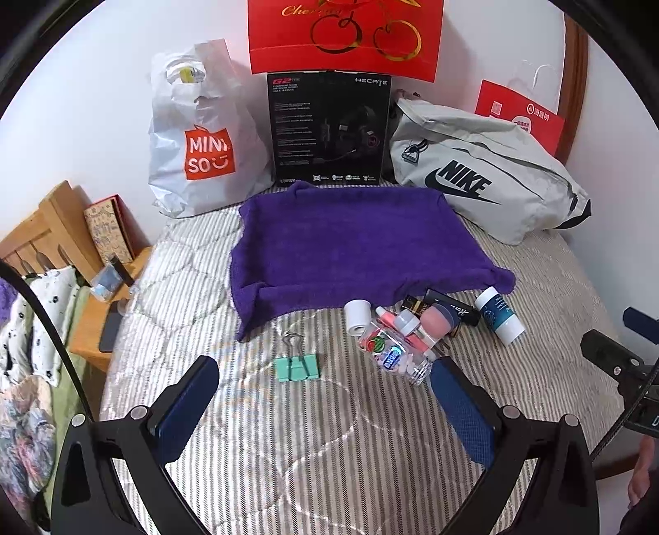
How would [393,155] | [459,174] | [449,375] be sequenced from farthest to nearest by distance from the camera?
1. [393,155]
2. [459,174]
3. [449,375]

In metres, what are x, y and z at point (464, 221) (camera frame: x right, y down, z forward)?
(0.265, -0.123, 0.421)

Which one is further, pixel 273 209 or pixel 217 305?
pixel 273 209

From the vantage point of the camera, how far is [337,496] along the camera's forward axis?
0.560 ft

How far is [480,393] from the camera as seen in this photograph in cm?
7.5

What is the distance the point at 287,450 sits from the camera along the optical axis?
201mm

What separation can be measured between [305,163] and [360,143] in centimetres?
11.2

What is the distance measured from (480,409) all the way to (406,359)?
0.168m

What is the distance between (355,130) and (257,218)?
238mm

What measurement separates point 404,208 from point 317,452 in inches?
15.56

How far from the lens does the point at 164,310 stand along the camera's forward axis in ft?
0.986

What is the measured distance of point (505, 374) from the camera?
0.777ft

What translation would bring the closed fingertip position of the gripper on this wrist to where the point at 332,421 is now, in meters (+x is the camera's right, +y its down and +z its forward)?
(0.007, 0.096, 0.089)

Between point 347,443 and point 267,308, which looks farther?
point 267,308

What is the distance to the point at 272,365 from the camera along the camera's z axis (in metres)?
0.259

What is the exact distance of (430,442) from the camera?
0.199 meters

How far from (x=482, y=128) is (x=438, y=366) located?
455 millimetres

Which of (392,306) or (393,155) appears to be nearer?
(392,306)

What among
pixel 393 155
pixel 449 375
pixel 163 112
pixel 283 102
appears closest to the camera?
pixel 449 375

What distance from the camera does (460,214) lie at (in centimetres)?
42.1

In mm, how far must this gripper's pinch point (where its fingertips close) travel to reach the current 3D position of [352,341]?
152

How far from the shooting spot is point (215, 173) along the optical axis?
35.6 cm

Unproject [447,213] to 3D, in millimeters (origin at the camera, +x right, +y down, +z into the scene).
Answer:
(207, -123, 382)

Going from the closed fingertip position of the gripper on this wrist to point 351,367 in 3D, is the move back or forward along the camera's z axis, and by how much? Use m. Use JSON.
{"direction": "forward", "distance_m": 0.127}

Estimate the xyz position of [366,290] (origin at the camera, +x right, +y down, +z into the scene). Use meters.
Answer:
(0.045, 0.005, 0.282)

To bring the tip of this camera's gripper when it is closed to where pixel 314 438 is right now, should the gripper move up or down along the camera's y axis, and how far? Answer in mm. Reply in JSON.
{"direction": "down", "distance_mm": 110}

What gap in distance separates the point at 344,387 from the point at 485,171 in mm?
405
